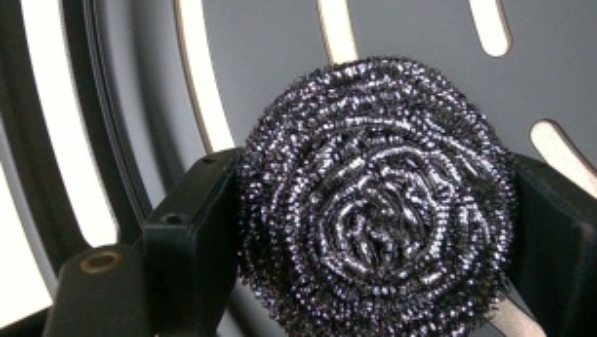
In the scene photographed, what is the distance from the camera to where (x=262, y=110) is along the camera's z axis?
121mm

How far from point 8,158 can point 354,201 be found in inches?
2.77

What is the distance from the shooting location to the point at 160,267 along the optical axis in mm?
66

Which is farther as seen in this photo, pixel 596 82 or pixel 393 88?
pixel 596 82

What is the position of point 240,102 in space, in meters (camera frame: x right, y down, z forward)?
(-0.016, -0.019, 0.121)

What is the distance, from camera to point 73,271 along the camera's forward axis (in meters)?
0.06

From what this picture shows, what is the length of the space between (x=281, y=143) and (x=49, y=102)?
9.3 centimetres

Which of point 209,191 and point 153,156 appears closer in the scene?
point 209,191

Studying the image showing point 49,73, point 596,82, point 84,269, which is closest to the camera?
point 84,269

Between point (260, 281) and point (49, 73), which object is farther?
point (49, 73)

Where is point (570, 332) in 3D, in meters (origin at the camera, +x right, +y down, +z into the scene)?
(0.044, 0.026, 0.066)

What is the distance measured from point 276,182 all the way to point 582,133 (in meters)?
0.09

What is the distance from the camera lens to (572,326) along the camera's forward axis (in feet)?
0.22

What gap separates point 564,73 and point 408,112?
70 mm

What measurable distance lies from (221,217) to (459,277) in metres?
0.04

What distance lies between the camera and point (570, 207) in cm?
6.6

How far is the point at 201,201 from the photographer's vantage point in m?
0.07

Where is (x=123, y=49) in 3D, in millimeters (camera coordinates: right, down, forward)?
(-50, -34, 123)

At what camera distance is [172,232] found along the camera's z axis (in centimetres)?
6.5

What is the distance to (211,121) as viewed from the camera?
12.3 centimetres

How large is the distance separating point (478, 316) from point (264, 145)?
45 millimetres

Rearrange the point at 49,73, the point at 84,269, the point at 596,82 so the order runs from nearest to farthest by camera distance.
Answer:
the point at 84,269 → the point at 596,82 → the point at 49,73

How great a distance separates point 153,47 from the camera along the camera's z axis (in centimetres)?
12.3
